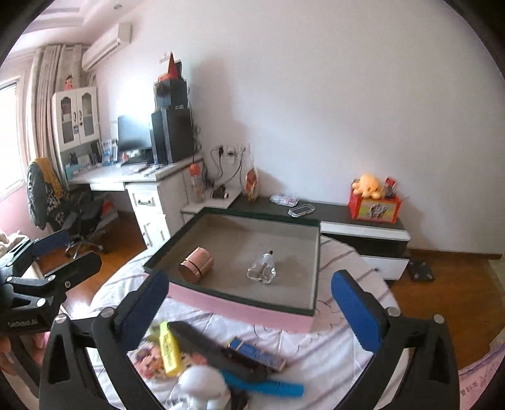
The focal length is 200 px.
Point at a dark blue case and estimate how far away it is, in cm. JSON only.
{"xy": [256, 353], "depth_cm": 19.8}
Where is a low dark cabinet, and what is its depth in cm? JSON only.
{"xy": [347, 218], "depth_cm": 108.6}
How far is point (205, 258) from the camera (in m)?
0.327
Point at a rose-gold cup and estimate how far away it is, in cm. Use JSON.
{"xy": [196, 264], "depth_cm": 30.9}
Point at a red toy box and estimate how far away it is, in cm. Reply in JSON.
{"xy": [374, 208], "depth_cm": 99.4}
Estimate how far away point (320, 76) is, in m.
0.915
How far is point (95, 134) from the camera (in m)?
1.569
